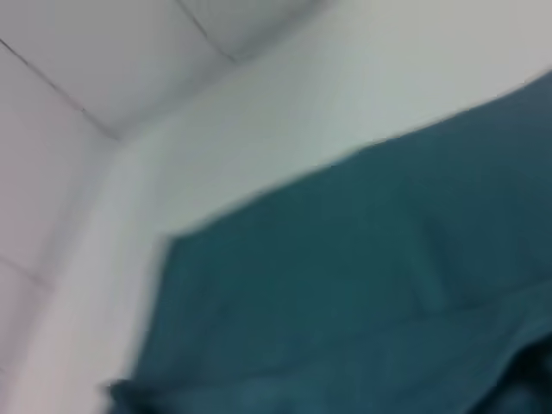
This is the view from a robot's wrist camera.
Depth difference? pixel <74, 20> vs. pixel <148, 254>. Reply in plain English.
Relative to the camera, pixel <74, 20> is deeper than pixel <148, 254> by 29.4 centimeters.
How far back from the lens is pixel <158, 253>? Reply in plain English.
The z-distance from the camera to pixel <158, 253> is 66.9 centimeters.
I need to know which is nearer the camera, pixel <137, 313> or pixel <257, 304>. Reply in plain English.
Pixel <137, 313> and pixel <257, 304> differ in depth, and the closer of them is pixel <257, 304>.
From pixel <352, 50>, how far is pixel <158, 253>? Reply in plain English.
Pixel <158, 253> lies at a distance from pixel <352, 50> of about 35.9 centimeters.
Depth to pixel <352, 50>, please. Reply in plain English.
Relative to the camera, pixel <352, 50> sits at a depth of 67.1 centimeters.
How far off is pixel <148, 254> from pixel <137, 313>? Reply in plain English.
The actual distance between pixel <137, 313> and pixel <148, 254> is close to 9.2 centimeters.
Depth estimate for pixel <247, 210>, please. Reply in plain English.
The distance from the camera to pixel <247, 210> is 58.9 centimeters.
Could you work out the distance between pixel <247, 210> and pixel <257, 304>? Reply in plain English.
distance from pixel <247, 210> to pixel <257, 304> is roughly 13.9 centimeters
